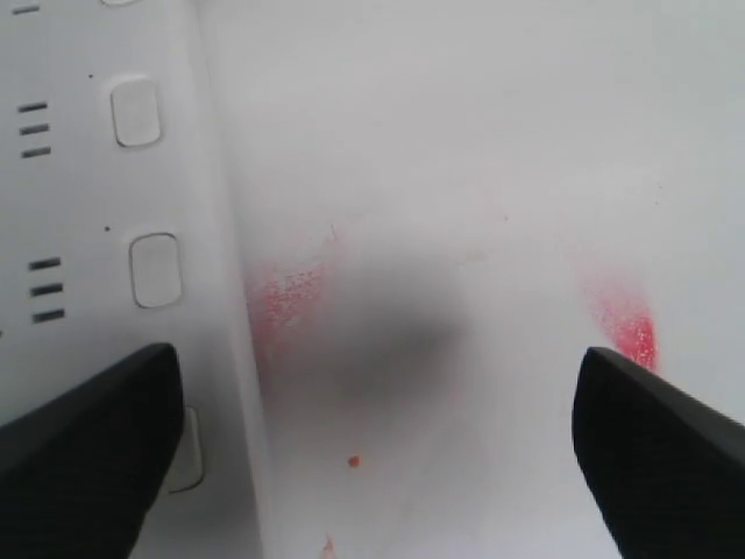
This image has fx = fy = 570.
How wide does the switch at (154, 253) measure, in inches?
0.4 in
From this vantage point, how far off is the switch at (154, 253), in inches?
5.5 in
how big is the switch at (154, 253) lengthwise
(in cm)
1.8 cm
